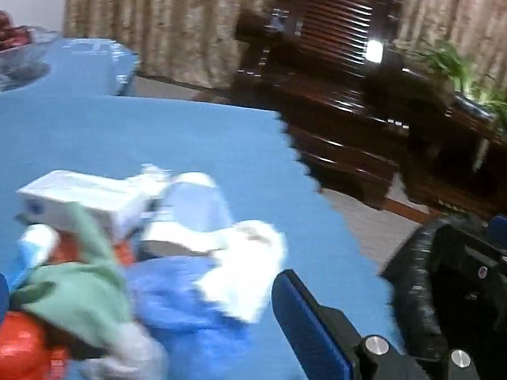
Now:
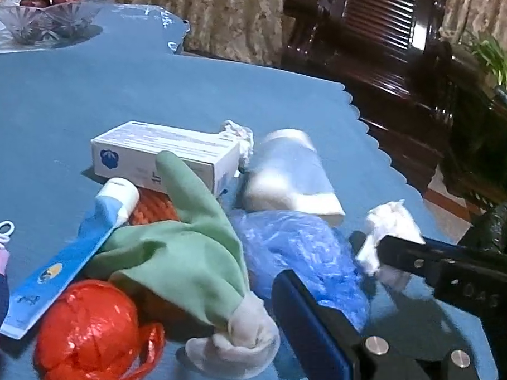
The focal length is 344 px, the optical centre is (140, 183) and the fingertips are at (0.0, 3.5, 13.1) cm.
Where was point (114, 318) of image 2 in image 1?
[23, 341]
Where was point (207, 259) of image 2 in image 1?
[92, 295]
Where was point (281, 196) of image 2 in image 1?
[170, 237]
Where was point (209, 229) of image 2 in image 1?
[102, 269]
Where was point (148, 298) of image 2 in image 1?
[49, 325]
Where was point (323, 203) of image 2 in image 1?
[216, 239]
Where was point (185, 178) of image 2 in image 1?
[84, 226]
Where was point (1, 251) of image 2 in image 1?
out of view
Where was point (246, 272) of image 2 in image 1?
[130, 304]
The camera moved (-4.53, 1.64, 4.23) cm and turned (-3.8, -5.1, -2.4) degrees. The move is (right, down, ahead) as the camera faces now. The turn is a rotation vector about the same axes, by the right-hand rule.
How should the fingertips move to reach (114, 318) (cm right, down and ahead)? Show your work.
In image 1: (23, 341)
Lens distortion: too large to triangulate
Depth ≈ 14.7 cm
Right of the camera ≈ -1.2 cm
Down from the camera ≈ 6.1 cm
Offset = (right, down, depth) − fingertips = (-1.2, 6.1, 14.7) − (0.0, 3.5, 13.1) = (-1.2, 2.6, 1.6) cm
Would closing now pinch that exact spot? no
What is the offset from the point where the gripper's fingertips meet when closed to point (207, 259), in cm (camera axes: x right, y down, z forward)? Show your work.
In image 1: (92, 295)
Lens distortion: small
With the camera's turn undone = (92, 295) rotated by (3.8, 5.1, 2.4) degrees = (119, 268)
Shift in x = 119 − 207 = -88 px
Pixels from centre = 119 − 140 = -21 px
Depth = (focal length × move right − pixels from centre × move ahead) ÷ shift = (344 × (-4.53) − (-21) × 4.23) ÷ (-88) = (-1558.32 − (-88.83)) ÷ (-88) = -1469.49 ÷ (-88) = 16.7 cm
Right of the camera = (x − centre x) × depth ÷ focal length = (207 − 140) × 16.7 ÷ 344 = 3.3 cm
Down from the camera = (y − centre y) × depth ÷ focal length = (259 − 183) × 16.7 ÷ 344 = 3.7 cm
Offset = (right, down, depth) − fingertips = (3.3, 3.7, 16.7) − (0.0, 3.5, 13.1) = (3.3, 0.2, 3.6) cm
Would closing now pinch that exact spot? no
